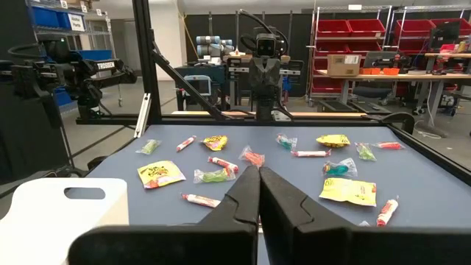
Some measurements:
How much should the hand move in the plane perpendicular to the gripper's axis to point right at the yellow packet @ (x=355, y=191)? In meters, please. Lining up the fingers on the yellow packet @ (x=355, y=191) means moving them 0.186 metres to the right and 0.174 metres down.
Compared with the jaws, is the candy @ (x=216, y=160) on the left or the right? To bring the tool in line with the candy @ (x=216, y=160), nudge it left.
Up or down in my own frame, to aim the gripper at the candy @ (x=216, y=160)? To aim directly at the candy @ (x=216, y=160), the end effector must shift, in its own frame, down.
